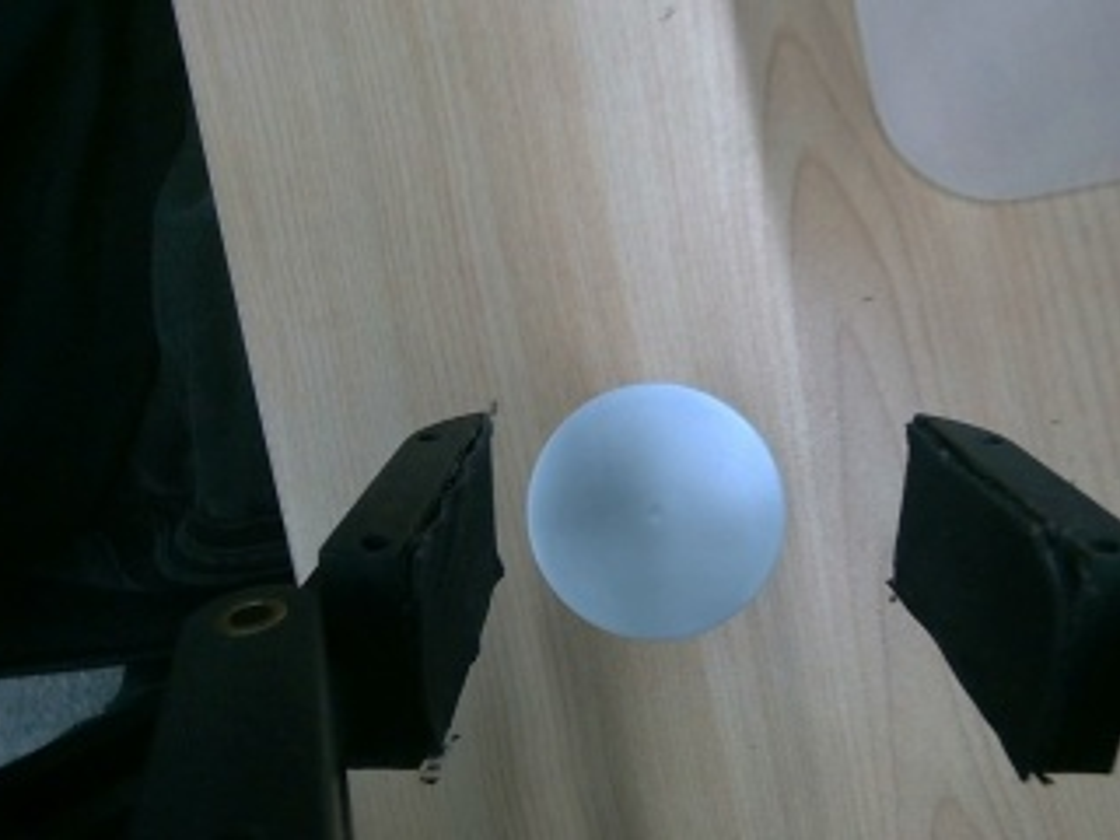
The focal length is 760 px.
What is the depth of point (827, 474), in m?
0.171
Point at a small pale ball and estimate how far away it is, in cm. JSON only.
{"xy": [656, 512], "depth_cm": 11.8}
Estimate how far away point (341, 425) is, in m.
0.174
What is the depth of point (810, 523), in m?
0.172
